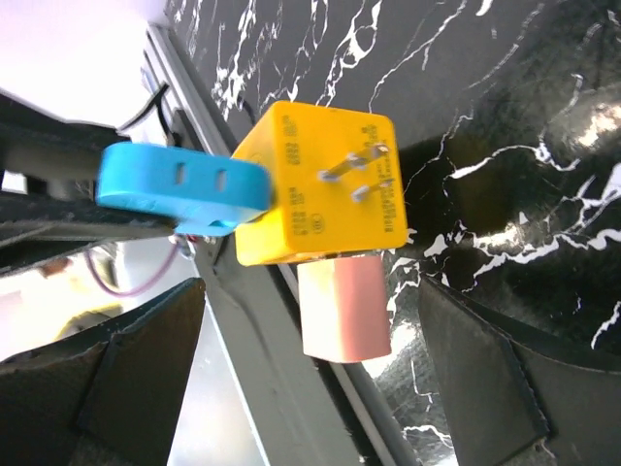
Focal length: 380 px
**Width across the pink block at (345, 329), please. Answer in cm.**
3.9 cm or so.

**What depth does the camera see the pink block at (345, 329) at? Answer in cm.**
I'd estimate 15.0 cm.

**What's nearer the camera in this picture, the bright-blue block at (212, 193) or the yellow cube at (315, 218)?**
The nearer one is the bright-blue block.

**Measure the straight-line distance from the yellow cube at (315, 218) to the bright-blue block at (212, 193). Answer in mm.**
41 mm or so.

